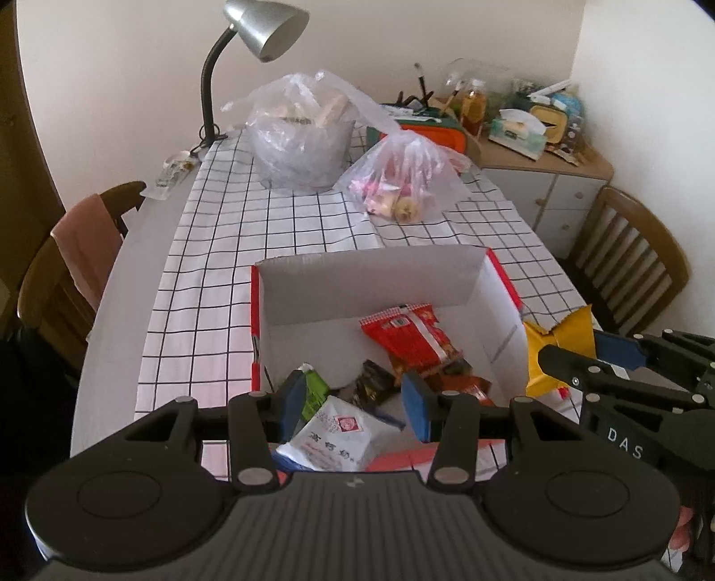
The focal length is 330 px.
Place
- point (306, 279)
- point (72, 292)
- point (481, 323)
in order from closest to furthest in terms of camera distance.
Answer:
point (306, 279) < point (481, 323) < point (72, 292)

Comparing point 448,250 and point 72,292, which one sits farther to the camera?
point 72,292

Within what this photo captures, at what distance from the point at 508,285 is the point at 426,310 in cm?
11.0

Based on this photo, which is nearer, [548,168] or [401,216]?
[401,216]

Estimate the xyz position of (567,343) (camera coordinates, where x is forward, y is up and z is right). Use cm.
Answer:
(17.7, -2.8, 13.4)

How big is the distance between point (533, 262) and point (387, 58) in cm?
69.3

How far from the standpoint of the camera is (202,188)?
605 mm

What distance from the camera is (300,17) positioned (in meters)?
0.464

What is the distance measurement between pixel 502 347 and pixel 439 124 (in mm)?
425

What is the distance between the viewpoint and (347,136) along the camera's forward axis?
0.571 meters

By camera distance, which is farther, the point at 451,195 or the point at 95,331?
the point at 451,195

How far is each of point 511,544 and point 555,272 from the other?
0.587 m

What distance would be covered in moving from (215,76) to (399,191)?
0.629 meters

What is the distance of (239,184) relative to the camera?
0.638 m

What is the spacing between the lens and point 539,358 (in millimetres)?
175

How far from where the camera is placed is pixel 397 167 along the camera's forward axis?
0.518m

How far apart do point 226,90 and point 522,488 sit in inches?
38.84

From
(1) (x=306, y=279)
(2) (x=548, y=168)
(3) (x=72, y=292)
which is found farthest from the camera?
(2) (x=548, y=168)

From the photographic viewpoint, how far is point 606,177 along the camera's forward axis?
2.715 feet

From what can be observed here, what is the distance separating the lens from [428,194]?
537 mm

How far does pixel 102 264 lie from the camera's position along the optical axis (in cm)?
60.4

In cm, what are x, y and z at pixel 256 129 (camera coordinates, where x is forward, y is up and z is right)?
(54.2, 31.0, -17.9)

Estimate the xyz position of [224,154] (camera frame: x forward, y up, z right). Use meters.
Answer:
(0.683, 0.332, -0.300)
